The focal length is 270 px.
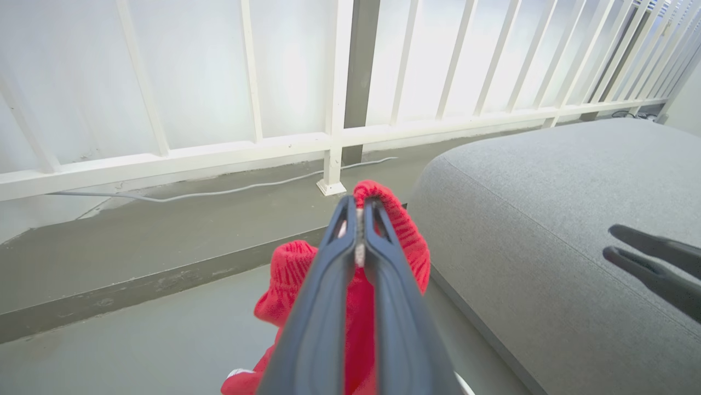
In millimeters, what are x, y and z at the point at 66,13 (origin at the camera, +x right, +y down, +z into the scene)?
(-594, -366, 515)

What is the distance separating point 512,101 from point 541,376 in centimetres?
96.0

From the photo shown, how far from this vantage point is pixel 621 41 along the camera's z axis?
1.302 meters

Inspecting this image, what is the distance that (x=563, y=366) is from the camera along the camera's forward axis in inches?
14.08

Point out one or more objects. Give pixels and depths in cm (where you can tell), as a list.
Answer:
- red clothing (402, 230)
- white railing (328, 137): 70.3 cm
- grey seat (547, 219): 38.9 cm
- pale cable (218, 193)

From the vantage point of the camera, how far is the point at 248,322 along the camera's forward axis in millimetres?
536

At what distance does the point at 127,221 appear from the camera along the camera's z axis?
2.067 ft

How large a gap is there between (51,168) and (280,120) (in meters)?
0.551

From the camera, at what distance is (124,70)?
2.027ft

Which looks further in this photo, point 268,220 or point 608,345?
point 268,220

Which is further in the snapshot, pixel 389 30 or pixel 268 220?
pixel 389 30

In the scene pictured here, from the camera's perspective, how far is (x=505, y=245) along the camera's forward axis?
16.29 inches

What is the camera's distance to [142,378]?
43.4cm

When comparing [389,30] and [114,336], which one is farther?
[389,30]

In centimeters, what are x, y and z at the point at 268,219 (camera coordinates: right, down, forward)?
(-21.0, 7.9, 68.8)

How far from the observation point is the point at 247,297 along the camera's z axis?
0.580 meters

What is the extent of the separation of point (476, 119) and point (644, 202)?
0.615m

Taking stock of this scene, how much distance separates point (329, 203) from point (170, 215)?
407 millimetres
